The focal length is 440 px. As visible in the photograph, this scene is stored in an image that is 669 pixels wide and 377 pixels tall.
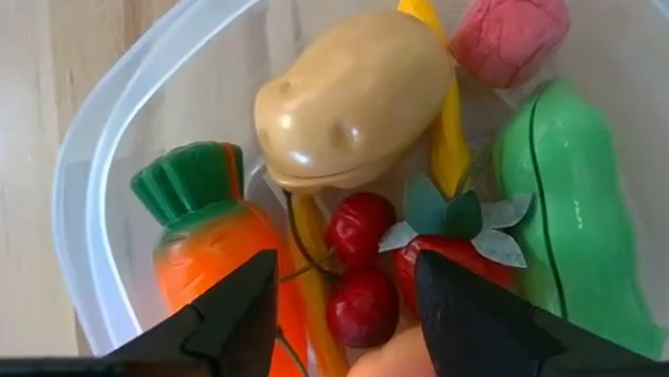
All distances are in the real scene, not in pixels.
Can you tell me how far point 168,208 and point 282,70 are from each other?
0.07 metres

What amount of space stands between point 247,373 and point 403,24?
0.10m

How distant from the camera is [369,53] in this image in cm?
11.7

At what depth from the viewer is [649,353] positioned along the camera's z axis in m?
0.11

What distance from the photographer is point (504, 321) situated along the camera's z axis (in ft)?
0.23

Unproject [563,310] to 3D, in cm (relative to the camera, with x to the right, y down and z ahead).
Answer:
(5.9, 3.2, 11.5)

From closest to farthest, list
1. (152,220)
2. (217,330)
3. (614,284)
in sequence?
(217,330), (614,284), (152,220)

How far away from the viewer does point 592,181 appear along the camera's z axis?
0.379ft

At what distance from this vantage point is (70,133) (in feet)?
0.58

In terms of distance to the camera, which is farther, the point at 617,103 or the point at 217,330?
the point at 617,103

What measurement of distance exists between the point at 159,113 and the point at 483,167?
12.2 centimetres

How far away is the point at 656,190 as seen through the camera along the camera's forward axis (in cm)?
14.5

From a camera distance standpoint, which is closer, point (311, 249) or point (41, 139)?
point (311, 249)

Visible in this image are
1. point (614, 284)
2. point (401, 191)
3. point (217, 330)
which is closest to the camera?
point (217, 330)

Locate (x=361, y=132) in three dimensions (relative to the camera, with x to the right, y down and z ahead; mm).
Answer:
(7, -15, 117)

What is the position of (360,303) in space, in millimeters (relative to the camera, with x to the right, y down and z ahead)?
(7, 33, 125)

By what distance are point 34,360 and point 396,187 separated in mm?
117

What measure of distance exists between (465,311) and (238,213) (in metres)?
0.07

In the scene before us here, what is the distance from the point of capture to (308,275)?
5.22 inches

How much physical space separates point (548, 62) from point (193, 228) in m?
0.13

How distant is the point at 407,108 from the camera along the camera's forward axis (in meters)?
0.12

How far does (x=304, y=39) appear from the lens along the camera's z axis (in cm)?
16.3

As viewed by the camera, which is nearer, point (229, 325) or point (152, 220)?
point (229, 325)
